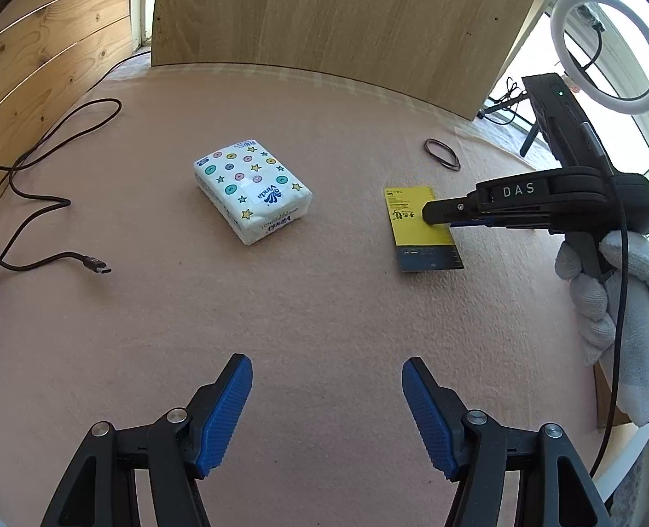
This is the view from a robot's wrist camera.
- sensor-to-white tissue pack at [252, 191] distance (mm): 173
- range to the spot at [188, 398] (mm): 130
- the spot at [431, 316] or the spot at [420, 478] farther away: spot at [431, 316]
